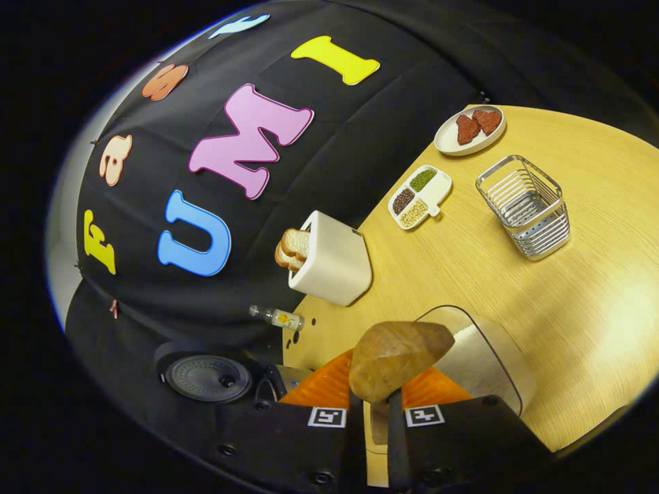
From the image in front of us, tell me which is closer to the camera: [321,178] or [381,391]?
[381,391]

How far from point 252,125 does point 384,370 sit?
71.6 cm

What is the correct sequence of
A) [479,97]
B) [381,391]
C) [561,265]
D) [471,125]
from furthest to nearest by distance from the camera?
[479,97]
[471,125]
[561,265]
[381,391]

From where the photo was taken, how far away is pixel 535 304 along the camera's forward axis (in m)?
0.156

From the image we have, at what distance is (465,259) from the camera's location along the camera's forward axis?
0.934 ft

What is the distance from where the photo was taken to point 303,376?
1.180 feet

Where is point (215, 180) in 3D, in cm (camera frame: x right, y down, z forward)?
(-37.7, -23.8, 60.8)

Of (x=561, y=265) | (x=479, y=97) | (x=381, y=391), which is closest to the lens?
(x=381, y=391)

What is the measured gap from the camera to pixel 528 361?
130mm

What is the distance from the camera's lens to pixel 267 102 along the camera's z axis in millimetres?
512

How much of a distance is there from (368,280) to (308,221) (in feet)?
0.733

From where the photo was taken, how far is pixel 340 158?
62.9 centimetres

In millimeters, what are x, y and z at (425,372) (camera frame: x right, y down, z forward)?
(47, 76, 91)

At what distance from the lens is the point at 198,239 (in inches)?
26.74

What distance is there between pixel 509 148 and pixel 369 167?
1.454ft

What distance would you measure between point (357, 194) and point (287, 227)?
258mm

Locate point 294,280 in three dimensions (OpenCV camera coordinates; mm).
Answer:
(-75, 77, 451)

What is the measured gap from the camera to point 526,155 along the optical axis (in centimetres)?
22.3

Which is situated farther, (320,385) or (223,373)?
(223,373)

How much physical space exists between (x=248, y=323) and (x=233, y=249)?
1.291 feet

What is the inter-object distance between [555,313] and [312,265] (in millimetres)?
398

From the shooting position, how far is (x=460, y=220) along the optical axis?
32.5cm

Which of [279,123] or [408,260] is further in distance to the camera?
[279,123]
